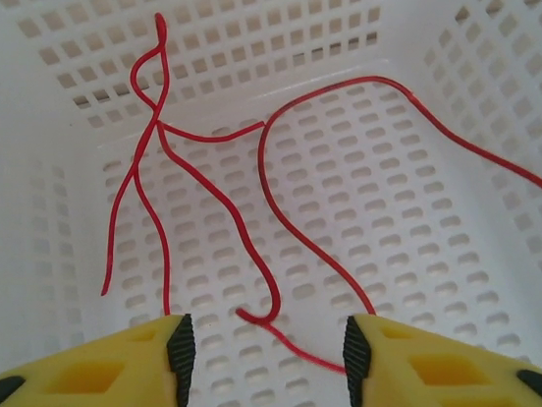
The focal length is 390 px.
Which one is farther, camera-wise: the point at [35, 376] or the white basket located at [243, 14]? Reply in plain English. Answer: The white basket located at [243, 14] sits farther back.
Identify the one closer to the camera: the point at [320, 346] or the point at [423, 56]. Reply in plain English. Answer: The point at [320, 346] sits closer.
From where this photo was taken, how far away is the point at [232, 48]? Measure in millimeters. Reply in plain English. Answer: Looks like 185 millimetres.
